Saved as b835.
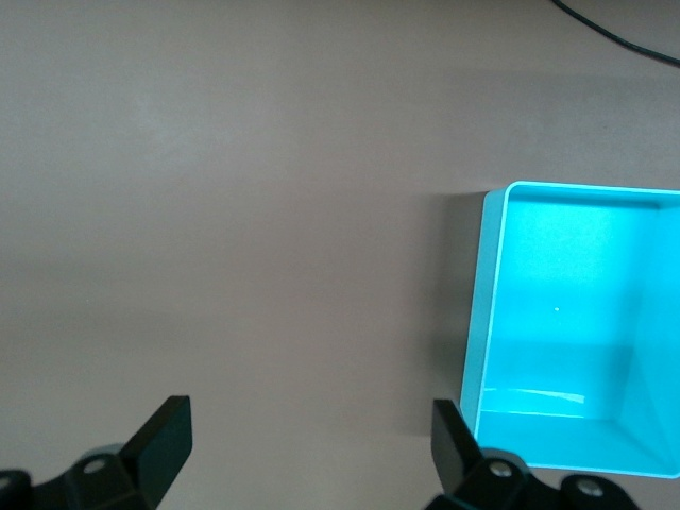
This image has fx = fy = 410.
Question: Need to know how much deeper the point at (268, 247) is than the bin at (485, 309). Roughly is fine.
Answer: ~8 cm

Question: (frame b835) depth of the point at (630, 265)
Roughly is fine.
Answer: ~52 cm

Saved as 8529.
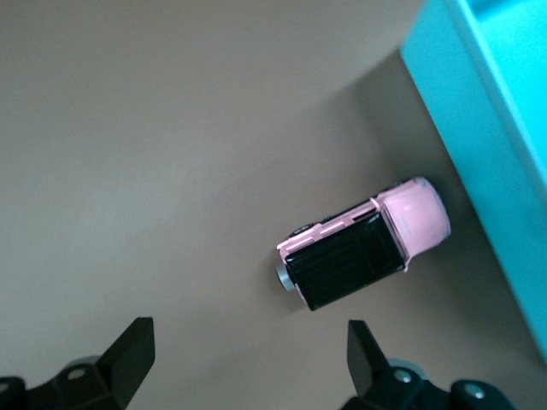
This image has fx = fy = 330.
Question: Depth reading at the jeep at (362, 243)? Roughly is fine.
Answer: ~23 cm

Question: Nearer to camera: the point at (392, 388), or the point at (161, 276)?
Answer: The point at (392, 388)

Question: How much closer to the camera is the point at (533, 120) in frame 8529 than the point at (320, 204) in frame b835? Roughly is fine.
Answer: 27 cm

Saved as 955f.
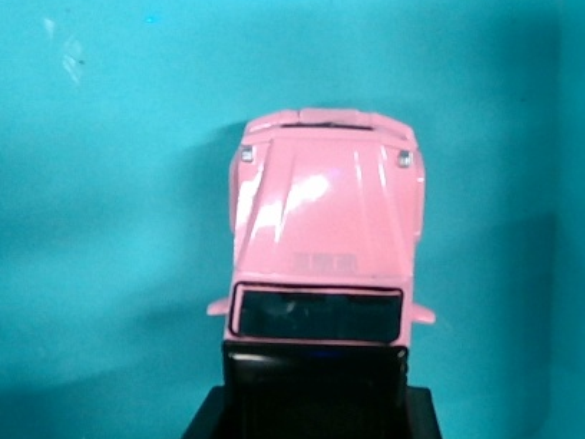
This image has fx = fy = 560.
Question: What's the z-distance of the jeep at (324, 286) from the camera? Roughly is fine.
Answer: ~14 cm

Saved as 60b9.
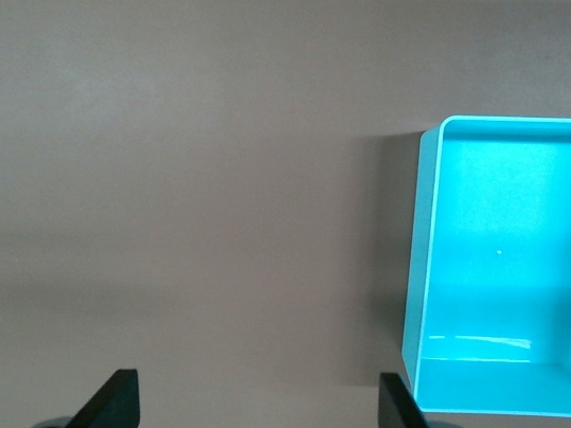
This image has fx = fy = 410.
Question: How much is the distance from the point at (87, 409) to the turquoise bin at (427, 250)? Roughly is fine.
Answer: ~36 cm

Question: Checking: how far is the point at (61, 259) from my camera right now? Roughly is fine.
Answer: ~54 cm

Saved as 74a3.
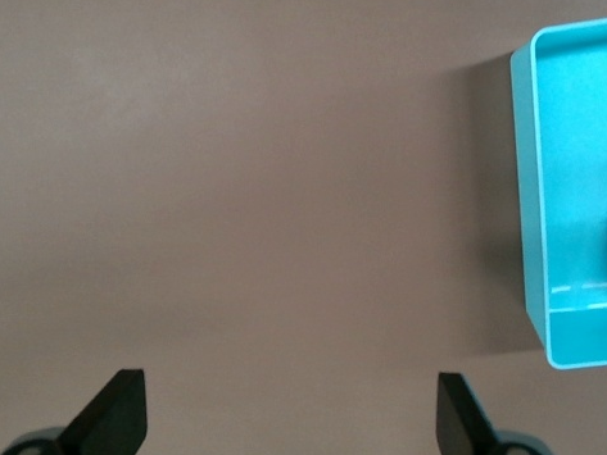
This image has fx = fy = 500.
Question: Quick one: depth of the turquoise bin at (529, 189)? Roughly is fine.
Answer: ~47 cm

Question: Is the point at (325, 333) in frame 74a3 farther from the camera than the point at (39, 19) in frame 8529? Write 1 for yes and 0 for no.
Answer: 1

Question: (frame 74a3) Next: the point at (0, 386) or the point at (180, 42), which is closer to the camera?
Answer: The point at (180, 42)

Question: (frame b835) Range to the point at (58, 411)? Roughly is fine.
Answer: ~58 cm

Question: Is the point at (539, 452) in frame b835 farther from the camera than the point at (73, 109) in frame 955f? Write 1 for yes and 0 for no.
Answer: 1

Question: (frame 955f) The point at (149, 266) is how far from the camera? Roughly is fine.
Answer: ~18 cm

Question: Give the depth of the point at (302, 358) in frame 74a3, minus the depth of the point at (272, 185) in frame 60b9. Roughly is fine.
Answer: 11 cm

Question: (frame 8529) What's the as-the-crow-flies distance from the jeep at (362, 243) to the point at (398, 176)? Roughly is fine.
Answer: ~7 cm

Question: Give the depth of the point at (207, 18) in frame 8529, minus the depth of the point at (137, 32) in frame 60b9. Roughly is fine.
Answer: -23 cm

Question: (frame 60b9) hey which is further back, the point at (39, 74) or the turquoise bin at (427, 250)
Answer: The point at (39, 74)

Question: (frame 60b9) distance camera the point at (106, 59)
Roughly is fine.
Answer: ~50 cm

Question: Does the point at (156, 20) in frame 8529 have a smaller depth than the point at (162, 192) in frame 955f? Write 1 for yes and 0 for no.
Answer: 0

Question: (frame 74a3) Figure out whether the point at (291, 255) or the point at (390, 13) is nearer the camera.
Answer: The point at (390, 13)

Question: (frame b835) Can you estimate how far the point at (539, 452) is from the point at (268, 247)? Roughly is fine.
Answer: ~42 cm

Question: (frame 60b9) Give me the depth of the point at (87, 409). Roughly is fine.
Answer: ~12 cm

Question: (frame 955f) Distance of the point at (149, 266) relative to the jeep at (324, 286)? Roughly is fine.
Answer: ~6 cm

